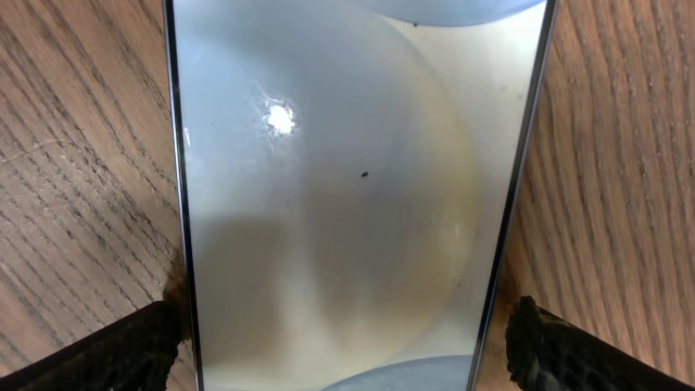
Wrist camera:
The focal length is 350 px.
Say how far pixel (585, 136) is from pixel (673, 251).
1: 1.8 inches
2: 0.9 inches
1: 1.8 inches
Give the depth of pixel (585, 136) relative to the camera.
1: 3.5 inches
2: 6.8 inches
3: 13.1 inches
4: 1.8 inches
1: 3.5 inches
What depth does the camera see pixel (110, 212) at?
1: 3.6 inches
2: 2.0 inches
1: 3.6 inches
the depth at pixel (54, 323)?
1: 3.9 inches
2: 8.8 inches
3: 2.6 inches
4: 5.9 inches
1: 3.9 inches
